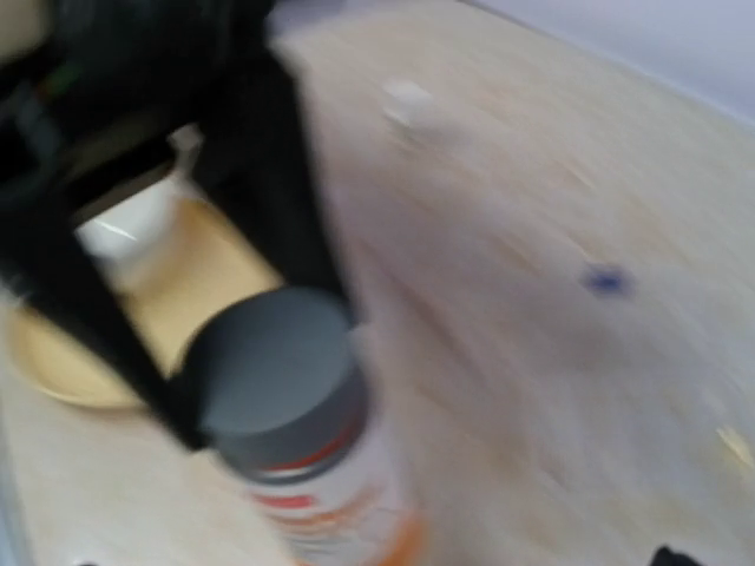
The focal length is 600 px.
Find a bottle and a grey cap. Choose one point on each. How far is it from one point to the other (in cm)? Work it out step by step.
Bottle: pixel (295, 421), depth ≈ 13.8 cm
Grey cap: pixel (274, 359), depth ≈ 15.2 cm
Gap across the image ≈ 1.5 cm
Depth gap = 15.2 − 13.8 = 1.4 cm
Total distance = √(gap across the image² + depth gap²) = √(1.5² + 1.4²) = 2.1 cm
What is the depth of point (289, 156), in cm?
15.8
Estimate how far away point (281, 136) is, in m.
0.156
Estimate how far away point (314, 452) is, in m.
0.147
